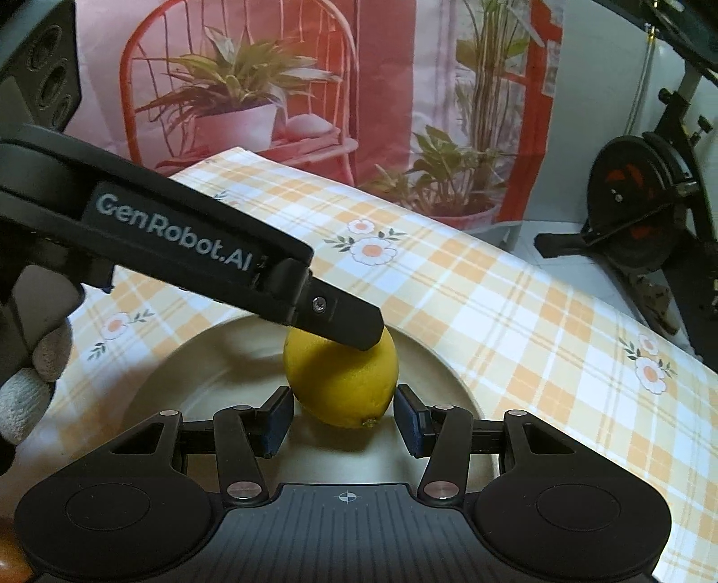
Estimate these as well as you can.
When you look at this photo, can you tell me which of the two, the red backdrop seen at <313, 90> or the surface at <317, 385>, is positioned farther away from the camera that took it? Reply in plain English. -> The farther one is the red backdrop seen at <313, 90>.
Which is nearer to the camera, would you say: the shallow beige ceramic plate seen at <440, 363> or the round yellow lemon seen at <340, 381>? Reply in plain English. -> The round yellow lemon, I think.
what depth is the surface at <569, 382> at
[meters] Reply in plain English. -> Maybe 0.188 meters.
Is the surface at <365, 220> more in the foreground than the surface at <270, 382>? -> No
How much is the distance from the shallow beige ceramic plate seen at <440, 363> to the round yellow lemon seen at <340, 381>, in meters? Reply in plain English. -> It comes to 0.071 meters.
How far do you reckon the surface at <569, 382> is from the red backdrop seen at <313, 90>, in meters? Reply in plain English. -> The distance is about 0.563 meters.
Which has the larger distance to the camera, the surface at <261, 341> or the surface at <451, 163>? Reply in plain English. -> I think the surface at <451, 163>.
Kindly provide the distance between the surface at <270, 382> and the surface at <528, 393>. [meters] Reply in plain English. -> About 0.163 meters.
